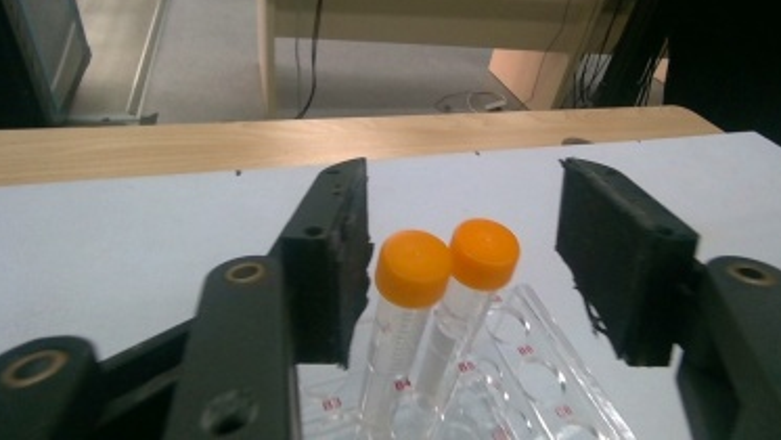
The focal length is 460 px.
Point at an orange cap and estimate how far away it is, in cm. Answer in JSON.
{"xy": [413, 267], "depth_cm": 12.2}
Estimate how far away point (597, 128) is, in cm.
53.3
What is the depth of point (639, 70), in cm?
144.9
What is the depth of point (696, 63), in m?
1.300
